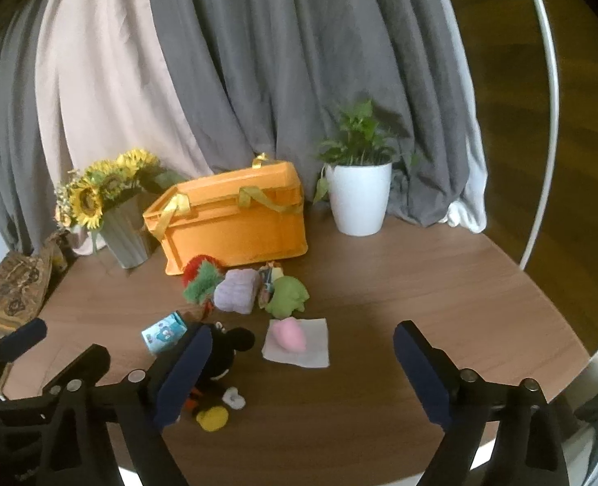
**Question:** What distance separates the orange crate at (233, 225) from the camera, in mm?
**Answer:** 425 mm

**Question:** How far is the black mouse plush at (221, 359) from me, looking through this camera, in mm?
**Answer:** 249 mm

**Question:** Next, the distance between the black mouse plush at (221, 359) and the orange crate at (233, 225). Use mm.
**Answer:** 240 mm

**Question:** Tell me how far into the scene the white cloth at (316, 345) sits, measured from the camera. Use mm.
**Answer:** 296 mm

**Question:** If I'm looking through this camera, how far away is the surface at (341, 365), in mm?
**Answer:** 270 mm

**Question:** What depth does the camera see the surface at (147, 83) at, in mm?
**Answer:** 436 mm

